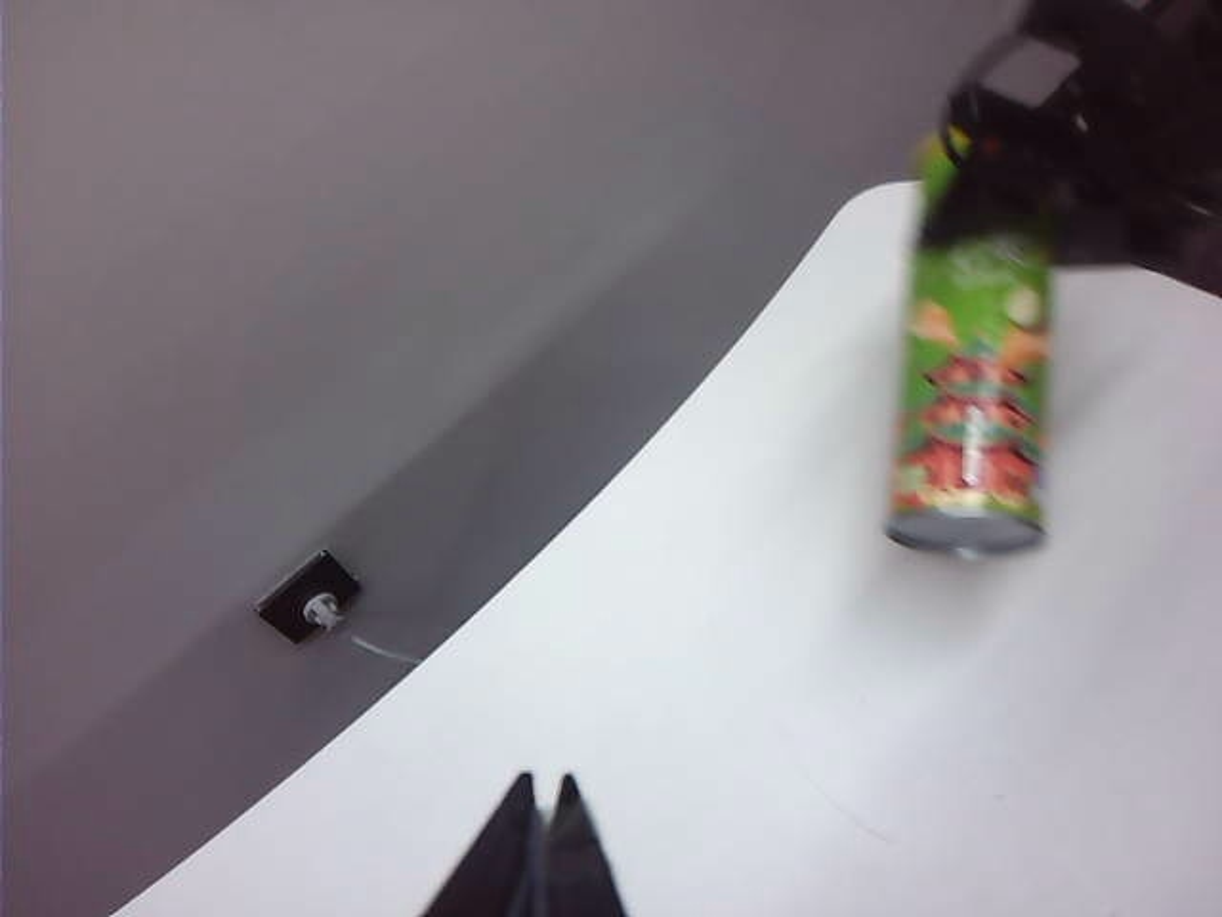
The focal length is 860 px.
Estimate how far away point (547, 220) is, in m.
0.849
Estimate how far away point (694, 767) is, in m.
0.426
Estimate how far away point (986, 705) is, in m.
0.415
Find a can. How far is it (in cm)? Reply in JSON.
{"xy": [978, 316], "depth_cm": 37.9}
